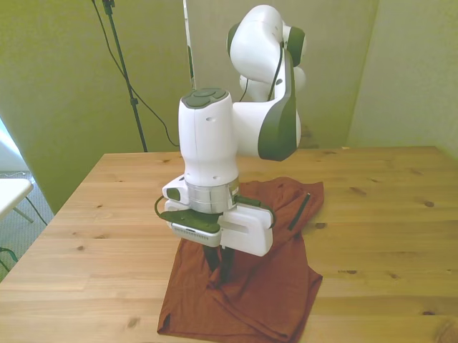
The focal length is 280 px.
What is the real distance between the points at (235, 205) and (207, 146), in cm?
11.6
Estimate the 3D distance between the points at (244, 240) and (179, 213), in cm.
12.9
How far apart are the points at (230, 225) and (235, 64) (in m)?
0.357
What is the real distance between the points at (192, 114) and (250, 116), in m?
0.110
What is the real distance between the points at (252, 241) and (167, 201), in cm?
16.4
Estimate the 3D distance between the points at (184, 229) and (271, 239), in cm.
16.0
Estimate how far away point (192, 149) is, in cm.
40.0
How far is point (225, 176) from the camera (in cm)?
42.1
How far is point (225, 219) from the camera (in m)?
0.461
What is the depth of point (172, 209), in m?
0.508
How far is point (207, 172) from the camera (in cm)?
41.2
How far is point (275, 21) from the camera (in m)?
0.624
